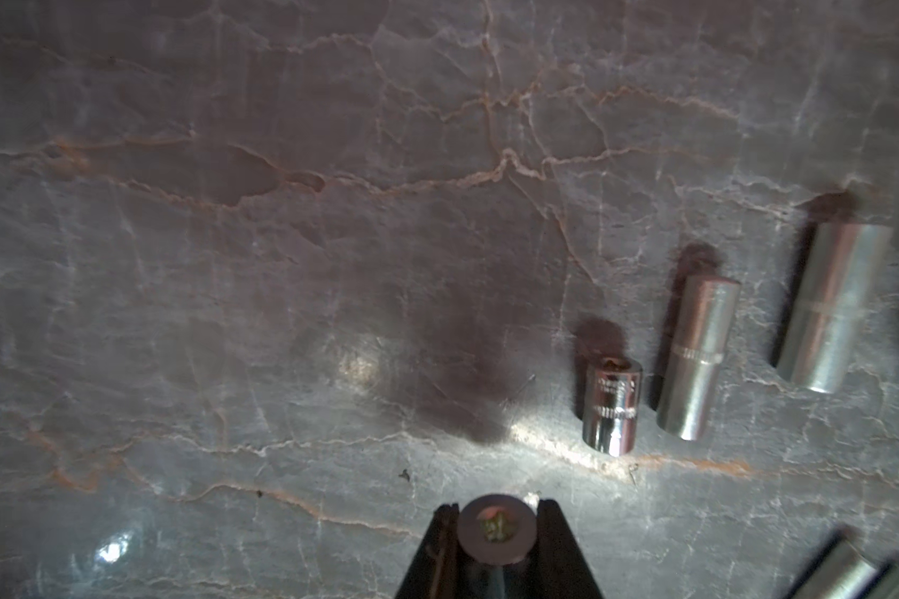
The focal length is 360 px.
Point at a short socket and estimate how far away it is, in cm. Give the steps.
Location: (610, 405)
Opposite edges: (584, 403), (637, 409)
Size in the image = √((637 − 584)² + (409 − 403)²) = 53 px
Actual size ≈ 1.6 cm
Distance = focal length × actual size ÷ size in the image = 360 × 1.6 ÷ 53 = 10.9 cm
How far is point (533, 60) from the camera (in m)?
0.10
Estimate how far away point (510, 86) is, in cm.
10.1
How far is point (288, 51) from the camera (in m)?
0.10
